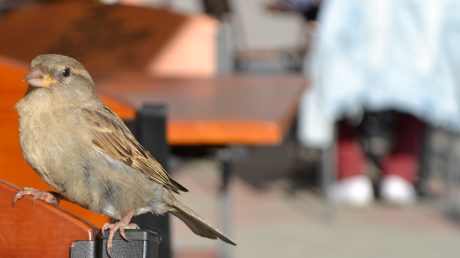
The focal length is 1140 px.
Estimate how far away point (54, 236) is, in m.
0.505
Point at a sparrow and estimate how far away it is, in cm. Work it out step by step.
Position in the image: (91, 151)
Endpoints: (24, 78), (231, 243)
Apparent size = sqrt((231 - 24)^2 + (243 - 78)^2) = 265 px
Real size: about 14.0 cm
Depth = focal length * real size / apparent size = 1140 * 14.0 / 265 = 60.2 cm
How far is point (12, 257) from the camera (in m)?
0.506
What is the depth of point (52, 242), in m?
0.505
